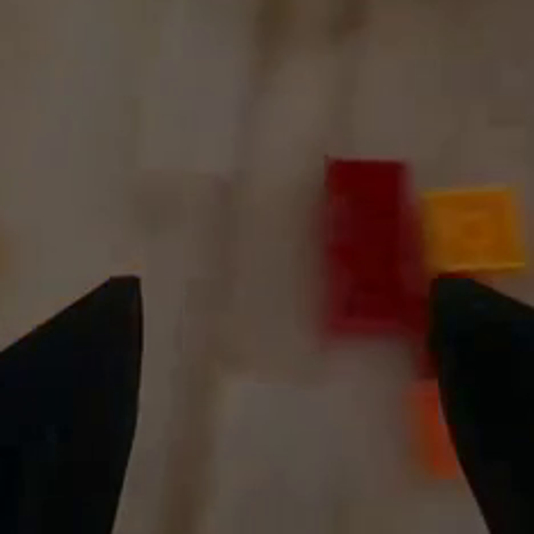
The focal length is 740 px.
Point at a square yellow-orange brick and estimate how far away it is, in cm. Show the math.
Position in the image: (471, 215)
Opposite edges: (424, 233), (520, 227)
Size in pixels = sqrt((520 - 424)^2 + (233 - 227)^2) = 96 px
True size: about 3.6 cm
Distance = focal length * true size / size in pixels = 740 * 3.6 / 96 = 27.8 cm
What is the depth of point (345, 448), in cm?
26.8
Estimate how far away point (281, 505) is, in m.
0.262
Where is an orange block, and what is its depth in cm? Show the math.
Position in the image: (430, 439)
Opposite edges: (417, 382), (443, 478)
Size in pixels = sqrt((443 - 417)^2 + (478 - 382)^2) = 99 px
True size: about 3.4 cm
Distance = focal length * true size / size in pixels = 740 * 3.4 / 99 = 25.4 cm
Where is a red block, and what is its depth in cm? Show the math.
Position in the image: (373, 236)
Opposite edges: (374, 163), (374, 334)
Size in pixels = 334 - 163 = 171 px
True size: about 6.4 cm
Distance = focal length * true size / size in pixels = 740 * 6.4 / 171 = 27.7 cm
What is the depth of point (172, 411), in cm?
27.5
